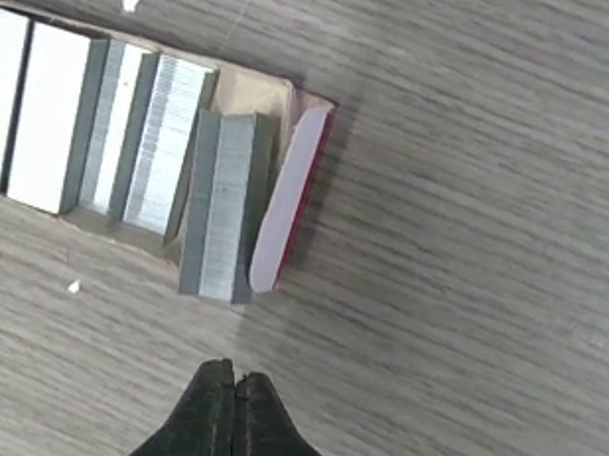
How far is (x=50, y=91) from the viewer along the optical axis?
5.89 inches

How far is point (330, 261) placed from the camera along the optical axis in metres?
0.157

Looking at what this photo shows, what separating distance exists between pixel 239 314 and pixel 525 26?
3.07 inches

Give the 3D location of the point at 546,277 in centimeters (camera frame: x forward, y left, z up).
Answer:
(15.0, -4.6, -1.0)

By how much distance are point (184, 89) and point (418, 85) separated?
0.044m

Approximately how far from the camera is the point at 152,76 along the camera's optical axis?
151 millimetres

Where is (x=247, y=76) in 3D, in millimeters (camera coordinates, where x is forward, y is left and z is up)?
(150, 11, 29)

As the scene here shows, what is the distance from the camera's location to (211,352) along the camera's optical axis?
16.6cm

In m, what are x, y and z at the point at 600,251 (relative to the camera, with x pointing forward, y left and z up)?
(0.147, -0.054, -0.005)

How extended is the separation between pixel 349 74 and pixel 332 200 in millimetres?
24

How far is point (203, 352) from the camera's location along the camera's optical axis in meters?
0.167

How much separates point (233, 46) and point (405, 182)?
4.2cm

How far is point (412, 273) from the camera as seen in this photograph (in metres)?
0.154

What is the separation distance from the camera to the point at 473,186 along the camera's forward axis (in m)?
0.148

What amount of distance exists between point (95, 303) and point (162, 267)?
1.9cm

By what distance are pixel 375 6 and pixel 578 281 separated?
6.3 cm

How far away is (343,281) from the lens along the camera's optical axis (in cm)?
15.7

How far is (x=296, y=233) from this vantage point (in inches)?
6.12
